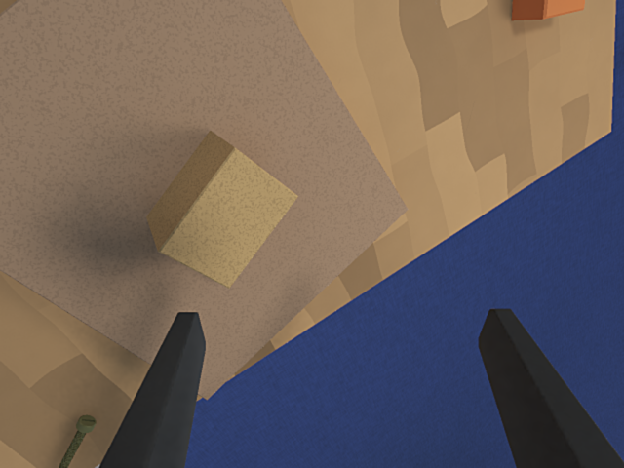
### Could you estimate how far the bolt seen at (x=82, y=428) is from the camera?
28.5 centimeters.

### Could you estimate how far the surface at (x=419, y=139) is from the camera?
33.1 centimeters.

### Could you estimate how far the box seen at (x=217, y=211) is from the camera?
20.6 centimeters.

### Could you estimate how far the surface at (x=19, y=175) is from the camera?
20.8 centimeters.

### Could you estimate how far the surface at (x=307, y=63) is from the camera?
24.9 centimeters.

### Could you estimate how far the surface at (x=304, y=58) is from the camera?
24.7 centimeters.

